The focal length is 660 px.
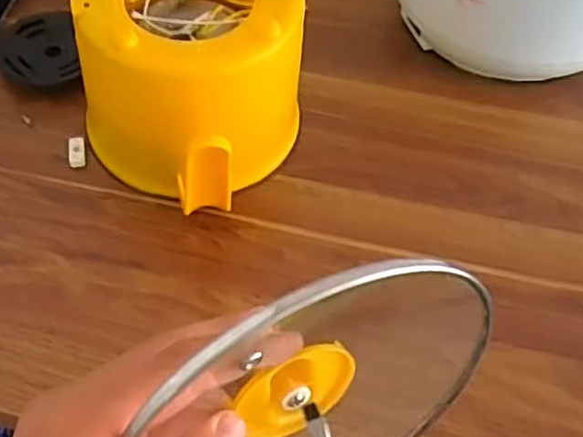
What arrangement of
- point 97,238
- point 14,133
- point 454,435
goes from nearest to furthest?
point 454,435 < point 97,238 < point 14,133

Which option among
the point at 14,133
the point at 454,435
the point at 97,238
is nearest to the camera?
the point at 454,435

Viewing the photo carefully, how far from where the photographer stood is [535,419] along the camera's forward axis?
0.418 meters

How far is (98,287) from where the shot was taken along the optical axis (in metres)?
0.438

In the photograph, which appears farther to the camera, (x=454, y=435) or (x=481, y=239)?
(x=481, y=239)

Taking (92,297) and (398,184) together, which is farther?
(398,184)

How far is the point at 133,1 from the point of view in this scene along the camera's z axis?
0.450 meters

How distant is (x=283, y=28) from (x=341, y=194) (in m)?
0.140

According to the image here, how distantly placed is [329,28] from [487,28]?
0.140 m

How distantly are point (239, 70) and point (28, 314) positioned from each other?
21.0 cm

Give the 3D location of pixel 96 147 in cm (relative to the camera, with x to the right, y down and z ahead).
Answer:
(-15.2, -5.5, 50.2)

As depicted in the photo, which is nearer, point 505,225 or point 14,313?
point 14,313

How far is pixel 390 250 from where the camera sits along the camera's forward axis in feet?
1.589

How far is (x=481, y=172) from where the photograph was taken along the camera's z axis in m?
0.535

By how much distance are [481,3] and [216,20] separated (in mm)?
216

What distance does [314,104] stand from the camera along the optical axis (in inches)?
22.18

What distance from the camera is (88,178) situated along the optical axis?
1.628 ft

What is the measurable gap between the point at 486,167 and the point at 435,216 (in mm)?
65

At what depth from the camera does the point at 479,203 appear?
0.518 m

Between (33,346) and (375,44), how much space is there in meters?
0.398

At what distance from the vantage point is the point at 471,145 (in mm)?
550

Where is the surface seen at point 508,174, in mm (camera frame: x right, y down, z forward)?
(166, -34, 535)

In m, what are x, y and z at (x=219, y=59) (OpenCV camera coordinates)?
(-0.046, -0.100, 0.413)
